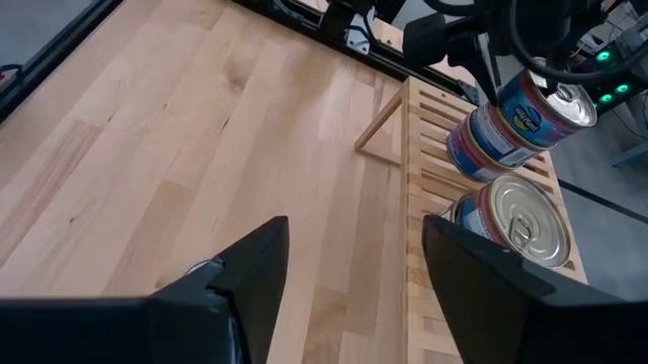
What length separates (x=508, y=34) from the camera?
240 mm

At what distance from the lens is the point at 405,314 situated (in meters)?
0.29

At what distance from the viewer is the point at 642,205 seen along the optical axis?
2.55 metres

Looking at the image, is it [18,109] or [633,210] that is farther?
[633,210]

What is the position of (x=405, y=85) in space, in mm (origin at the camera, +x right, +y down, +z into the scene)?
(117, -135, 463)

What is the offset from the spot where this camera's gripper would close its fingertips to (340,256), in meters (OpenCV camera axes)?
(0.016, 0.090, 0.371)

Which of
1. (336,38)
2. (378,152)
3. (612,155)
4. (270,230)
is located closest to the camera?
(270,230)

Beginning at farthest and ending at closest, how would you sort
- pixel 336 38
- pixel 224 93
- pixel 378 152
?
pixel 336 38
pixel 378 152
pixel 224 93

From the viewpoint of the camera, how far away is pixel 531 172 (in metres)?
0.45

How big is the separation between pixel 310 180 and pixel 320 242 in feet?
0.33

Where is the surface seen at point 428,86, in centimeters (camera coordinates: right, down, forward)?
(15.1, -13.5, 46.7)

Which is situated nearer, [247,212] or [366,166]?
[247,212]

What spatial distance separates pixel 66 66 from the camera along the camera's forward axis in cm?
45.9

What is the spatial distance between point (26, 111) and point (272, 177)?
1.050 ft

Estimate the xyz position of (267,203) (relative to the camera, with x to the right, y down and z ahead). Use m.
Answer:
(-0.079, 0.032, 0.476)

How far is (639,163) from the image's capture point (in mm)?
2861

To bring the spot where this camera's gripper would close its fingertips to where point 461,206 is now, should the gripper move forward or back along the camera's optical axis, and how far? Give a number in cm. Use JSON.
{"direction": "forward", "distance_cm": 20.7}

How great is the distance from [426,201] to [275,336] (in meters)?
0.24

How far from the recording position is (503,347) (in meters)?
0.07

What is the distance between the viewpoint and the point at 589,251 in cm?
201.1

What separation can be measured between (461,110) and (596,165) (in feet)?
9.41

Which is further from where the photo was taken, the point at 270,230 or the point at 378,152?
the point at 378,152

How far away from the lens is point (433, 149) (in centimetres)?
40.9

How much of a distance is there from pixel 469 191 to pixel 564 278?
14.09 inches

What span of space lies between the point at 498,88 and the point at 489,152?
0.234 ft

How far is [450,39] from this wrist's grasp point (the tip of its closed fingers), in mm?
273

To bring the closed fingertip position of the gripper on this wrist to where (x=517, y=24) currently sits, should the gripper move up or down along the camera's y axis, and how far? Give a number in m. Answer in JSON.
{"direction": "up", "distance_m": 0.134}
